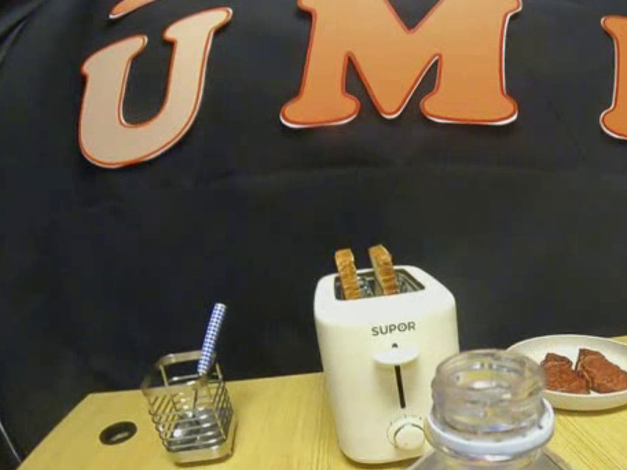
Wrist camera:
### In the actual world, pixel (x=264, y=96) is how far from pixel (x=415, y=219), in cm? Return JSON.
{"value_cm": 31.7}

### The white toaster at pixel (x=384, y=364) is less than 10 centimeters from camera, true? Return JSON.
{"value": false}

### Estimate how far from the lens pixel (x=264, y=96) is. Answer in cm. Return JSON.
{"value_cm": 65.6}

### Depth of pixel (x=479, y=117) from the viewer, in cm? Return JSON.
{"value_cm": 63.3}

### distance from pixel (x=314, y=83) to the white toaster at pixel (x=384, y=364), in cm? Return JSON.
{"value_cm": 49.6}

